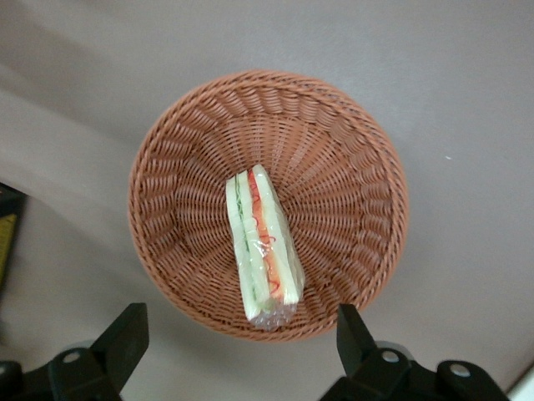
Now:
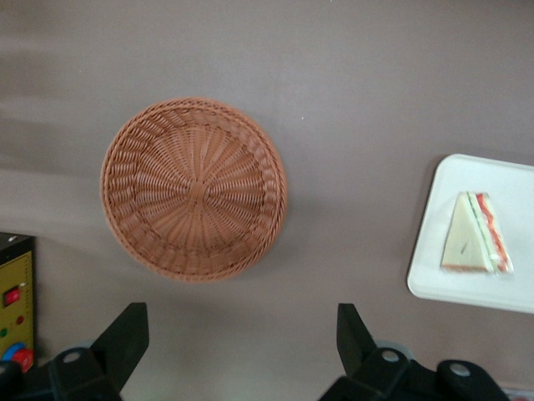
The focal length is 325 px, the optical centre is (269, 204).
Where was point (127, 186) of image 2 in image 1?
[170, 173]
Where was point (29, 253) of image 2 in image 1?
[13, 217]
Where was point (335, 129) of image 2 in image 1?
[489, 189]
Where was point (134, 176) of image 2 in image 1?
[184, 162]
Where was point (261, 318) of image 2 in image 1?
[285, 390]
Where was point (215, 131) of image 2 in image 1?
[320, 137]
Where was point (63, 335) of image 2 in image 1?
[30, 326]
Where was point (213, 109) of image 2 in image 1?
[338, 107]
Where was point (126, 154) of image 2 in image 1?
[184, 129]
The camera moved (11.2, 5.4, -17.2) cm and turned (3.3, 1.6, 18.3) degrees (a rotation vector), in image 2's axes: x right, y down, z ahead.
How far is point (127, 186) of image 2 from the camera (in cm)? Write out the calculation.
Same point in image 1: (170, 173)
Lens distortion: small
Without the rotation = (170, 173) rotated by (-3.3, -1.6, -18.3) degrees = (158, 226)
Parallax in y = 226 − 186 = 40 px
Pixels from centre = 226 − 204 = 22 px
Depth = (focal length × move down − pixels from centre × move ahead) ÷ parallax = (325 × 5.4 − 22 × (-17.2)) ÷ 40 = (1755 − (-378.4)) ÷ 40 = 2133.4 ÷ 40 = 53.3 cm
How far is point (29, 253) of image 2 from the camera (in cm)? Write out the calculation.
Same point in image 1: (13, 217)
Lens distortion: small
Without the rotation = (13, 217) rotated by (-3.3, -1.6, -18.3) degrees = (16, 320)
Parallax in y = 320 − 253 = 67 px
Pixels from centre = 320 − 204 = 116 px
Depth = (focal length × move down − pixels from centre × move ahead) ÷ parallax = (325 × 5.4 − 116 × (-17.2)) ÷ 67 = (1755 − (-1995.2)) ÷ 67 = 3750.2 ÷ 67 = 56.0 cm
